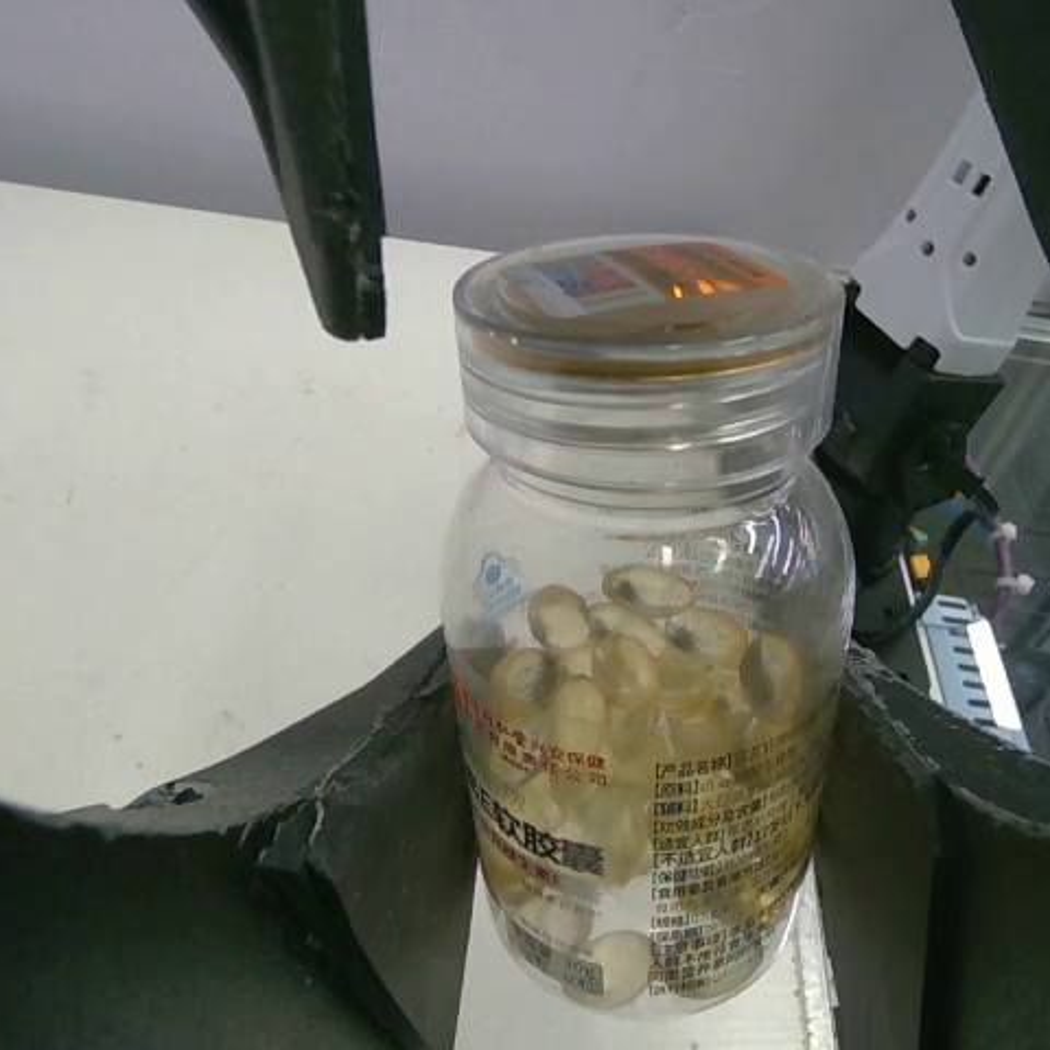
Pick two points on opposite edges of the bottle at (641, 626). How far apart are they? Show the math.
Actual size ~ 4.9 cm
Endpoints: (445, 626), (849, 626)
Apparent size = 849 - 445 = 404 px
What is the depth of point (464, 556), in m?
0.100
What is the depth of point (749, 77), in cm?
59.5
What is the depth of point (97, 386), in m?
0.472
